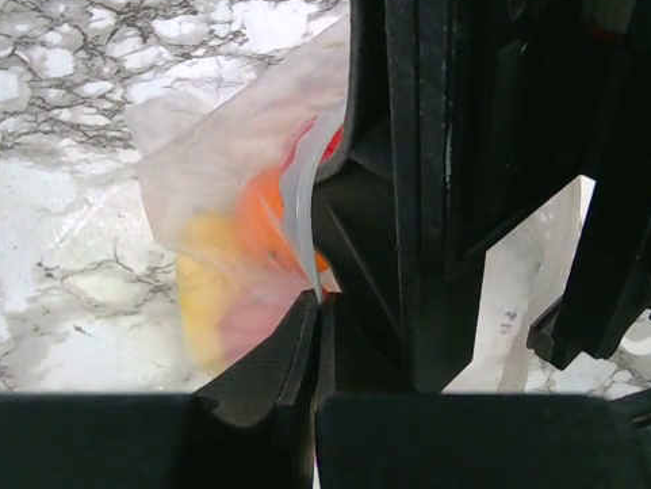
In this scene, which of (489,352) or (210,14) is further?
(489,352)

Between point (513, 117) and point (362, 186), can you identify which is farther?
point (362, 186)

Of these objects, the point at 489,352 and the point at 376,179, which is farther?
the point at 489,352

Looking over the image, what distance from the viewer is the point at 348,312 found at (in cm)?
12.5

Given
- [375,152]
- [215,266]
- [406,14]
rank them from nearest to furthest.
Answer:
[406,14] → [375,152] → [215,266]

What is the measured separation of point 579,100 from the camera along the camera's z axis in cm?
8.7

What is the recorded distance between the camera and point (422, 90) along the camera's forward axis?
7.0cm

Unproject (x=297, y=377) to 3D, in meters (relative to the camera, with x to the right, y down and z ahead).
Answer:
(-0.005, 0.021, 0.087)

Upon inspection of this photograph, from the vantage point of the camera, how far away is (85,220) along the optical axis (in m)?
0.39

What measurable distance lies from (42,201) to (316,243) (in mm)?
314

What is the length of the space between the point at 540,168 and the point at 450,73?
3.3cm

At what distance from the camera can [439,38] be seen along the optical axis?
0.06m

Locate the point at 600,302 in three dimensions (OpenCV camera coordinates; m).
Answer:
(0.053, 0.011, 0.101)

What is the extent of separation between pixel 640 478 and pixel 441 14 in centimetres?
5.2

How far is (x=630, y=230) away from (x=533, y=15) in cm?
4.2

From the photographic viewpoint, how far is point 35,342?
389 mm

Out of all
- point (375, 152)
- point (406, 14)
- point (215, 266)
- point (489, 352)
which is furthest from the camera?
point (489, 352)

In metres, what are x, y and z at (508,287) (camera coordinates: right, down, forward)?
(0.149, 0.035, 0.427)

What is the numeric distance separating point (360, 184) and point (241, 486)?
0.09 meters

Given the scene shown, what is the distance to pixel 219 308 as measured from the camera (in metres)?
0.39

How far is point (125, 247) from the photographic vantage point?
39.4 centimetres

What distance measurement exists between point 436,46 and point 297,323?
69 millimetres

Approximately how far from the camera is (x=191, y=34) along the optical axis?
1.300ft
